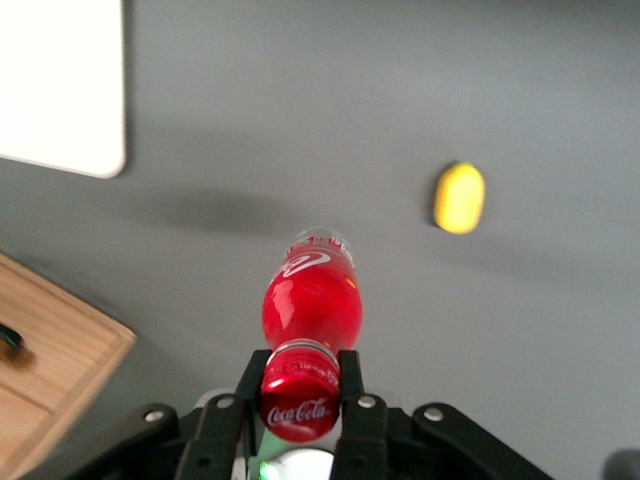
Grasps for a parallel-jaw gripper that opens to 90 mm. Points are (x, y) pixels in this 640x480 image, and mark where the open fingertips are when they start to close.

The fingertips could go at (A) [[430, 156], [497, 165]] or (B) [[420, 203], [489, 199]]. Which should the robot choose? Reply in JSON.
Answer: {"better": "B", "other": "slips"}

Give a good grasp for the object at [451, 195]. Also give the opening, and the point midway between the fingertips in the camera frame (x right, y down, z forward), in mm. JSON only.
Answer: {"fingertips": [[425, 183], [488, 203]], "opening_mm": 85, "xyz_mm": [163, -58, 473]}

